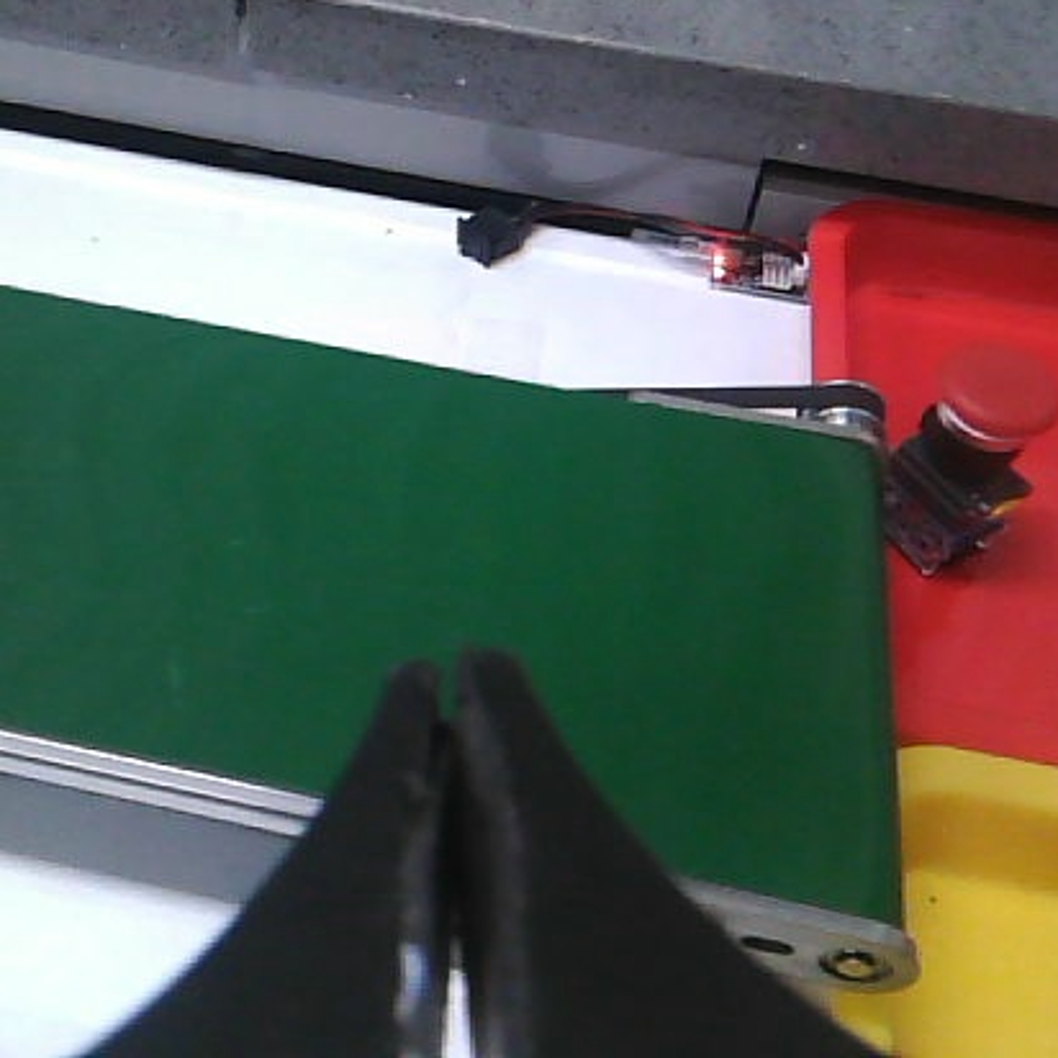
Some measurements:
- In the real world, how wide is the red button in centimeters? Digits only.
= 3.6
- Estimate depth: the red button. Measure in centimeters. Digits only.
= 39.1
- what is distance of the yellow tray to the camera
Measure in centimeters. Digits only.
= 35.6
